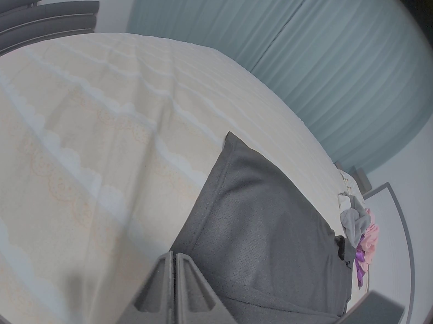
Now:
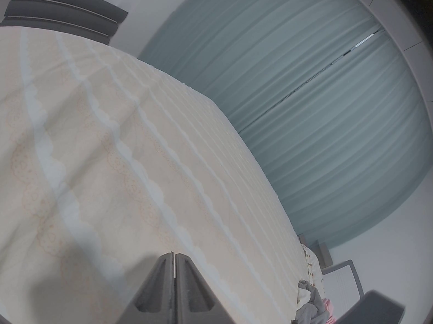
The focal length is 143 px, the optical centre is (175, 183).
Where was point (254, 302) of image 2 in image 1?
[294, 177]
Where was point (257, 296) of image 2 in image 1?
[295, 174]
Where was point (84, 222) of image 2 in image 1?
[185, 110]
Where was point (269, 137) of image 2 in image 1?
[281, 69]
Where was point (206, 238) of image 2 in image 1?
[246, 127]
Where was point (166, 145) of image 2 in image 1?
[202, 81]
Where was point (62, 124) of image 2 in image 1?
[147, 76]
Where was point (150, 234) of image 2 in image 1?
[216, 118]
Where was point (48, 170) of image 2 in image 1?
[158, 92]
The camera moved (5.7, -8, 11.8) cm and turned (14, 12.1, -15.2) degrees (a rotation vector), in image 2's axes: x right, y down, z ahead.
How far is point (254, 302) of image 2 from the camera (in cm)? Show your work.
In image 1: (294, 177)
Lens distortion: too large to triangulate
Estimated depth ≈ 17.0 cm
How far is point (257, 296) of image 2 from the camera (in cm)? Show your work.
In image 1: (295, 174)
Lens distortion: too large to triangulate
Estimated depth ≈ 18.2 cm
